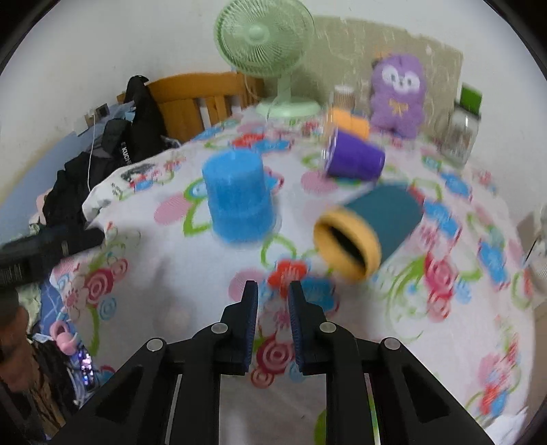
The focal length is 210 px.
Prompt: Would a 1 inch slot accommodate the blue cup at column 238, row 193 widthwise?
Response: No

